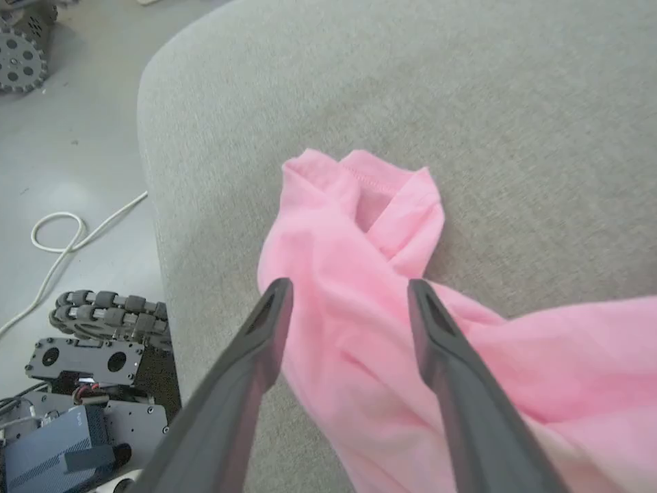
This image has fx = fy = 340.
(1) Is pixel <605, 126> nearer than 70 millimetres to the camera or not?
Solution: No
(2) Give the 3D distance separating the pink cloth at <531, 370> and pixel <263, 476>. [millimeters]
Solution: 114 millimetres
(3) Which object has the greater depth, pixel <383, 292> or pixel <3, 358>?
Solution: Pixel <3, 358>
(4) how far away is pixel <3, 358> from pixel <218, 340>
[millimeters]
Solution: 776 millimetres
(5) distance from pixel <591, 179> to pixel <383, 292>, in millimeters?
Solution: 115 millimetres
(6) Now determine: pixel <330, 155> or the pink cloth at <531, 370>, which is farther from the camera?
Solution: Pixel <330, 155>
